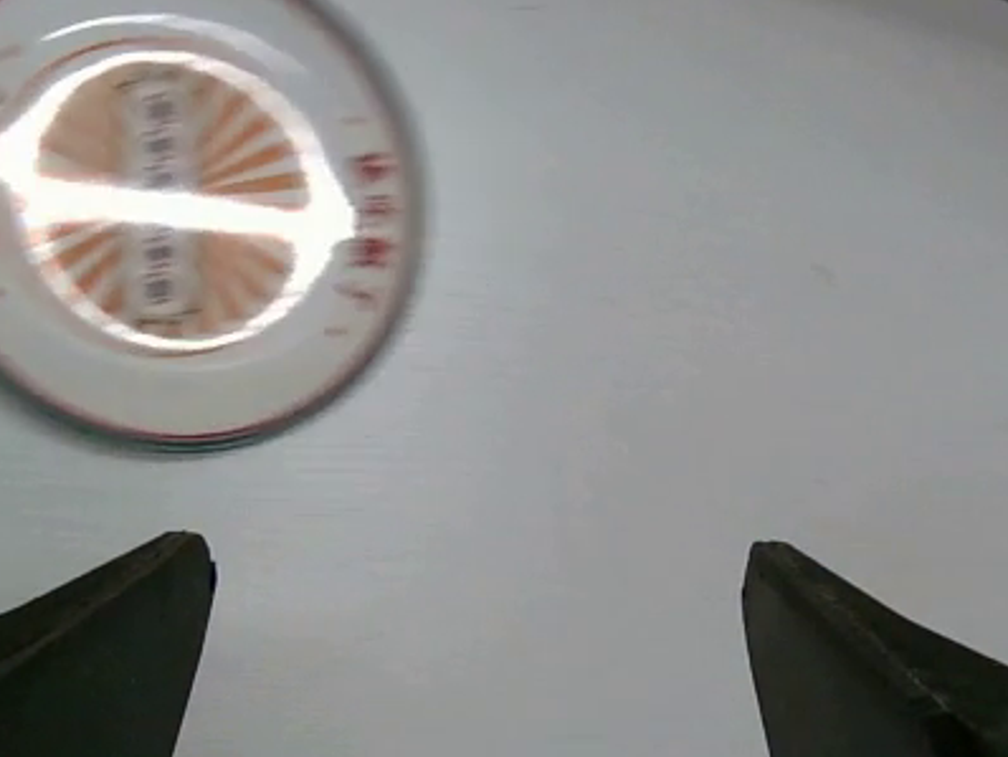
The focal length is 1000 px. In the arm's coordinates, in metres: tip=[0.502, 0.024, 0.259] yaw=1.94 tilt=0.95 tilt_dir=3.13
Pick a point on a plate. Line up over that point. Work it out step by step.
Plate: at (158, 168)
Spot straight below the gripper: (191, 474)
Offset right in the picture: about -0.011 m
Offset up in the picture: about 0.112 m
Picture right, in the arm's axes = (cos(yaw), sin(yaw)) = (cos(1.94), sin(1.94)) = (-0.361, 0.933)
Picture up, in the arm's axes = (-sin(yaw), cos(yaw)) = (-0.933, -0.361)
Move = offset right * picture right + offset up * picture up = -0.011 * (-0.361, 0.933) + 0.112 * (-0.933, -0.361) = (-0.101, -0.051) m
Goal = tip + move = (0.502, 0.024) + (-0.101, -0.051) = (0.401, -0.027) m
Distance to move = sqrt((-0.101)^2 + (-0.051)^2) = 0.113 m
Lined up already (within 0.02 m)? 0.113 >= 0.02, so no
